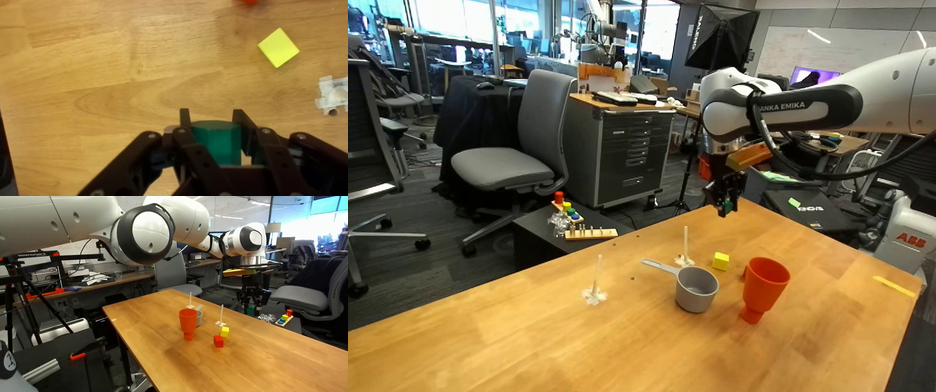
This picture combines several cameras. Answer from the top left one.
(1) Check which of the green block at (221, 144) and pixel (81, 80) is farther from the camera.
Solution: Pixel (81, 80)
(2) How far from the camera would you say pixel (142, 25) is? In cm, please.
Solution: Roughly 27.9 centimeters
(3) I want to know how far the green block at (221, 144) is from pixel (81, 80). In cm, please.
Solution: Roughly 25.8 centimeters
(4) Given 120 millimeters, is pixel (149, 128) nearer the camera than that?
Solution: No
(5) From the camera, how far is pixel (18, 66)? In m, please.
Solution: Roughly 0.338 meters
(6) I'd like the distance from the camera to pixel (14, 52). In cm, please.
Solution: Roughly 33.6 centimeters
